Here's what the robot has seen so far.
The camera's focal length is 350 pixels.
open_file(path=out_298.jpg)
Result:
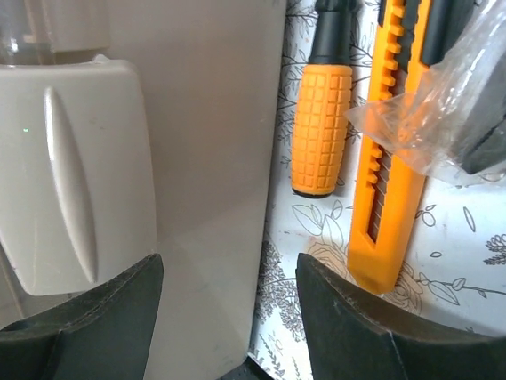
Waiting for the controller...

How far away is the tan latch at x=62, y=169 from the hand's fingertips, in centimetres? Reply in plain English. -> Measured from the fingertips, the tan latch at x=62, y=169 is 7.3 centimetres away.
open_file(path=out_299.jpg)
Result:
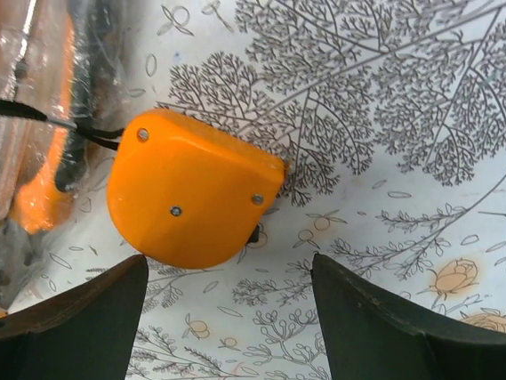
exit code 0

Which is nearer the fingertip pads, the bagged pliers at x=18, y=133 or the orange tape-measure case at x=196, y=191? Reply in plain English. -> For the bagged pliers at x=18, y=133 versus the orange tape-measure case at x=196, y=191, the item nearer the tool tip is the orange tape-measure case.
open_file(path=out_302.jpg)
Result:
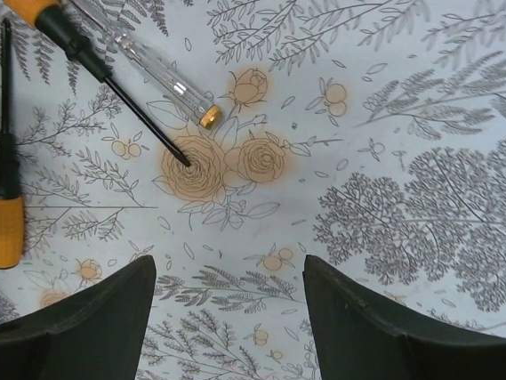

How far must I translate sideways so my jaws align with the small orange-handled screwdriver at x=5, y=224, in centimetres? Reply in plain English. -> The left/right displacement of the small orange-handled screwdriver at x=5, y=224 relative to the tool tip is 15.1 centimetres to the left.
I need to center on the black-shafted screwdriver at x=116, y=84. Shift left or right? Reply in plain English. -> The lateral correction needed for the black-shafted screwdriver at x=116, y=84 is to the left.
